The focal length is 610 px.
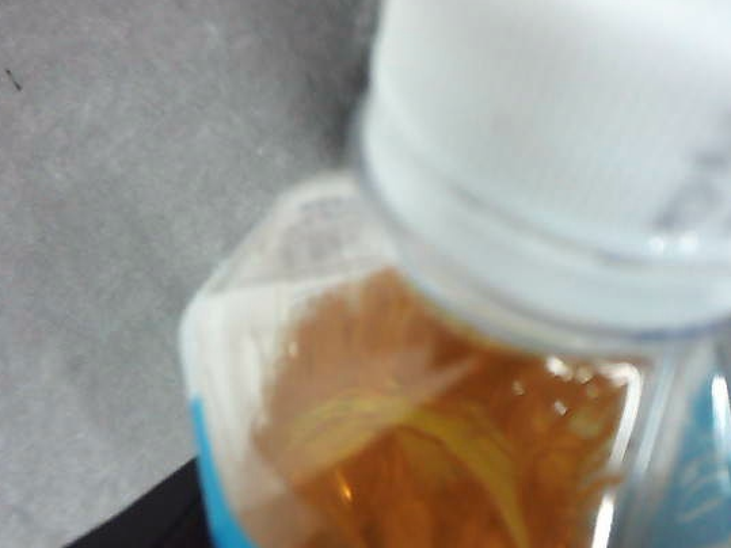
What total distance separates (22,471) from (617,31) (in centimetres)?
40.5

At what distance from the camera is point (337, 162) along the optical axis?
309 millimetres

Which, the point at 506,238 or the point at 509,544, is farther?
the point at 506,238

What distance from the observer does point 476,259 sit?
23.7 centimetres

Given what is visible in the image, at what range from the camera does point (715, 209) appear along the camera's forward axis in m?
0.24

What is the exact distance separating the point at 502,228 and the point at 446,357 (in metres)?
0.08

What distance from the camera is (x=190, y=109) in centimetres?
33.3

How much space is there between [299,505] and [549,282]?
177 mm

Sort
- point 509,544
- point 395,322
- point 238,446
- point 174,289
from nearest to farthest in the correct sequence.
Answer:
point 509,544, point 238,446, point 395,322, point 174,289

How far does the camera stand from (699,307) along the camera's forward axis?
0.22m

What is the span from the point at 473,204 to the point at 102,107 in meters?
0.22

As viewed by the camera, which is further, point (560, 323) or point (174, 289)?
point (174, 289)

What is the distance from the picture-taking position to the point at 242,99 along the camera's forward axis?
32.4 cm

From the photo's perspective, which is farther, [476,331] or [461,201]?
[461,201]

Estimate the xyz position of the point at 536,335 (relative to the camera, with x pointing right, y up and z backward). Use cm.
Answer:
(6.0, -2.2, -21.3)

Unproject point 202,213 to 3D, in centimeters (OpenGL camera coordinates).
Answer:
(-8.7, 3.2, -33.5)

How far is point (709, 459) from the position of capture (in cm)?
17.4

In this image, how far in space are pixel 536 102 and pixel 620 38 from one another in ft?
0.13

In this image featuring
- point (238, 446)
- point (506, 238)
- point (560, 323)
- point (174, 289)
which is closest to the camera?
point (238, 446)

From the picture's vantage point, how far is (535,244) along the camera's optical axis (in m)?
0.24

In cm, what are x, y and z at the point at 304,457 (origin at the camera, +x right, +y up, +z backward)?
(-0.9, -2.7, -9.1)

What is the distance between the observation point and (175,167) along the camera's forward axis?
13.32 inches

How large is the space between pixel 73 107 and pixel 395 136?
197mm
